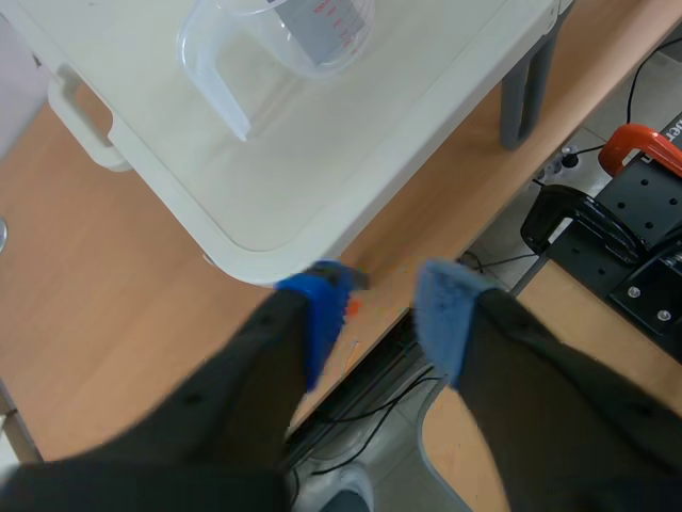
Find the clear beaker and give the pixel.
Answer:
[288,33]

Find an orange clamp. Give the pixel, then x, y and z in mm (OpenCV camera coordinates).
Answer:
(618,148), at (279, -118, 423)

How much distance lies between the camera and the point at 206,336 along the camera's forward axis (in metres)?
0.545

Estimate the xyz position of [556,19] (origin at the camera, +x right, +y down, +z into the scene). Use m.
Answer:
(0.141, -0.163, 0.275)

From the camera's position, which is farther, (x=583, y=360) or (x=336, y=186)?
(x=336, y=186)

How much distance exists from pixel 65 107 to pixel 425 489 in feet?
3.515

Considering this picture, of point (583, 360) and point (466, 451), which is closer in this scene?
point (583, 360)

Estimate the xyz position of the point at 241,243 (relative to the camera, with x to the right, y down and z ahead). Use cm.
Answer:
(-7.2, -1.5, 29.3)

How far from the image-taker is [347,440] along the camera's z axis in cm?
110.3

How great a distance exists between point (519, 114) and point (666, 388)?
28.2cm

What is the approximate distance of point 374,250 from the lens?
487mm

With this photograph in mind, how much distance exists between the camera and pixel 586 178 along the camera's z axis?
3.167 ft

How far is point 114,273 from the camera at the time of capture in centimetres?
60.5

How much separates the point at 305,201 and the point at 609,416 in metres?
0.237

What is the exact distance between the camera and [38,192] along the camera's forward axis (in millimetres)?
678

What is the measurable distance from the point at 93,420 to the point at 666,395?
0.683m

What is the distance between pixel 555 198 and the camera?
0.416m

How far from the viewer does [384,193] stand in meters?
0.275

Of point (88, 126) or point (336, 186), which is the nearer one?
point (336, 186)
